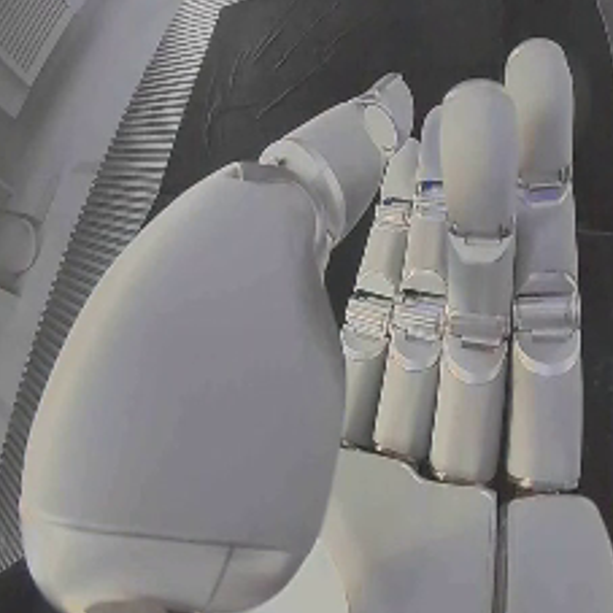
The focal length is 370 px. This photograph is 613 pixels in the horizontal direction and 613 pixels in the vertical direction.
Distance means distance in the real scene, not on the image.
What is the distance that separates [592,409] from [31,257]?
1.880 metres

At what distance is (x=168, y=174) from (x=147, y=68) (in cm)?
60.4

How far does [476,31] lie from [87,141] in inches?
61.40

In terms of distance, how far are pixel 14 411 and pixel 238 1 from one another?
1.633 metres

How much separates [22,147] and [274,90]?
129.0cm

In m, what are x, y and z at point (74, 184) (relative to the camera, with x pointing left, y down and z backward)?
(1.004, -0.389, -1.352)

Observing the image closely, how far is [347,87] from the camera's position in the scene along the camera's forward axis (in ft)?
2.992

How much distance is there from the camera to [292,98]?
975mm

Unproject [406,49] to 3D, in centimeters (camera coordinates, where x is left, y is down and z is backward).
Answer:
(-27.7, -55.3, -87.2)

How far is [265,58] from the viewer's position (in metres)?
1.065

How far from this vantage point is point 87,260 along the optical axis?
1.189 m

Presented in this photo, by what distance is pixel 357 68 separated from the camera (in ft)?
3.014

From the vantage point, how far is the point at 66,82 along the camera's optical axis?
55.67 inches

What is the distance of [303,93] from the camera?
966 mm

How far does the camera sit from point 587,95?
664 millimetres

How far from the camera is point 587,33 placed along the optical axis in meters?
0.683

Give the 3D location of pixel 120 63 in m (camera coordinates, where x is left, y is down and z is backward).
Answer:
(0.913, -0.915, -1.467)
